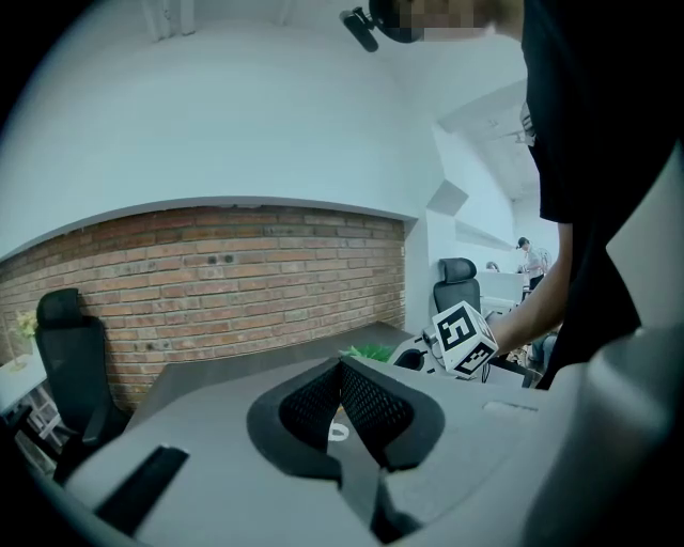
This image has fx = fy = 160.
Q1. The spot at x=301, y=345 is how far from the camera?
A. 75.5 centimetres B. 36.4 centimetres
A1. A

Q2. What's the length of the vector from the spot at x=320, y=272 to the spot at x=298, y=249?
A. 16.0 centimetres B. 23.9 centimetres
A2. A

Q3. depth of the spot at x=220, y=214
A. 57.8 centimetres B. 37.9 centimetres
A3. A

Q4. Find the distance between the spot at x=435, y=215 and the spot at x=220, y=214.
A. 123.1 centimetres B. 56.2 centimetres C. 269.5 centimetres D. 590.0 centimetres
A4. A

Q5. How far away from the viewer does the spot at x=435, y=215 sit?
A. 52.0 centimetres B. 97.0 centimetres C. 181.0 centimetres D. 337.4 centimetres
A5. B

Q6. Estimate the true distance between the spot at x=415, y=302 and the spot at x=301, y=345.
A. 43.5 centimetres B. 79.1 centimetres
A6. B

